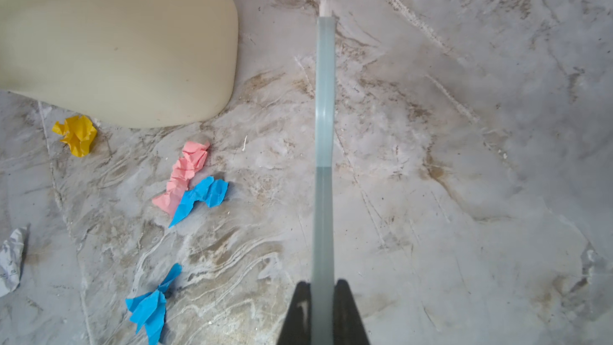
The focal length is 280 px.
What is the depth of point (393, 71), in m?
0.317
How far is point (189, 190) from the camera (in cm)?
33.3
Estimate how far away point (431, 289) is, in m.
0.251
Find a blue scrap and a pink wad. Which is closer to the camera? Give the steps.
Blue scrap: at (148, 307), depth ≈ 29.7 cm
Pink wad: at (190, 162), depth ≈ 34.5 cm
Comparison: 29.7 < 34.5
Closer to the camera: blue scrap
